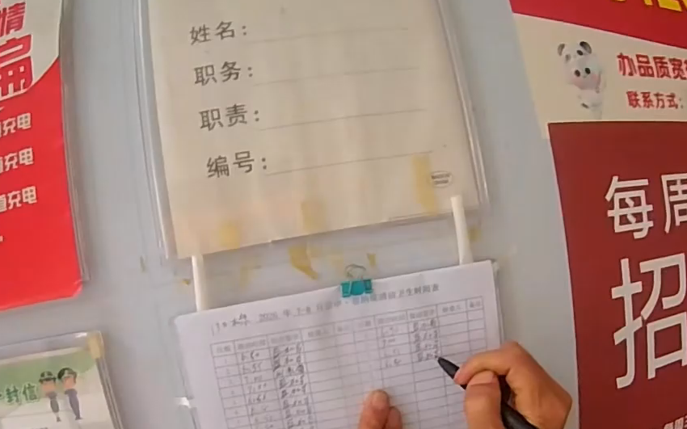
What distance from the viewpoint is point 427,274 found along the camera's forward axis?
32.5 centimetres

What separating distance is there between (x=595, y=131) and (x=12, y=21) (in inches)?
17.78

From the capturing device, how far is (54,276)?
0.285 metres

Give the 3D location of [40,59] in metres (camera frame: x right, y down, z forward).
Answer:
(-0.209, -0.117, 0.288)

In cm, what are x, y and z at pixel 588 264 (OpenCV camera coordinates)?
(18.9, 3.3, 34.8)

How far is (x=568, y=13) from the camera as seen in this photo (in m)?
0.360

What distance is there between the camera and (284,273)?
0.320 m

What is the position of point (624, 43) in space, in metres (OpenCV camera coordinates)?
(0.244, -0.160, 0.369)

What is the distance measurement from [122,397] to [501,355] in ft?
0.814

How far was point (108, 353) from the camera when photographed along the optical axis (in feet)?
0.960

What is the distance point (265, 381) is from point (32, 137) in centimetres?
23.0

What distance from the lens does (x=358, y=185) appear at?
32.1 centimetres

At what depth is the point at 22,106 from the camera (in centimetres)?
28.7

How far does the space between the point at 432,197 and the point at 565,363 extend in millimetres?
166

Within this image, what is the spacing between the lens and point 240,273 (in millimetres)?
312

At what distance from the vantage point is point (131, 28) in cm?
30.6
